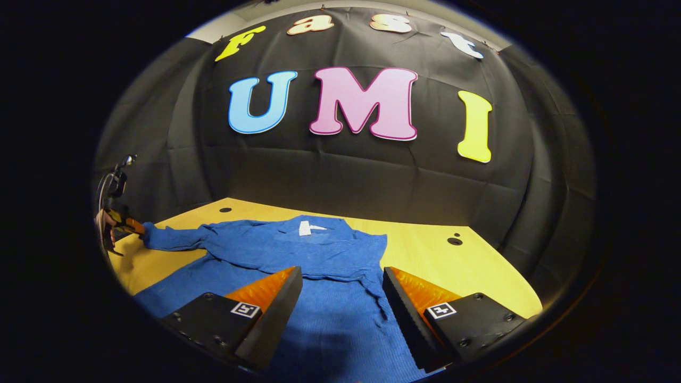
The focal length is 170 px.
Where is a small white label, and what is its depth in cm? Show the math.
Position in the image: (306, 227)
Endpoints: (299, 228), (326, 228)
Size in pixels = 326 - 299 = 27 px
Actual size ~ 8.0 cm
Depth = focal length * actual size / size in pixels = 170 * 8.0 / 27 = 50.4 cm
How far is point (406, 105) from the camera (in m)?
0.437
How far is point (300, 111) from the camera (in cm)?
51.0
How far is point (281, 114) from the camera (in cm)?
52.0
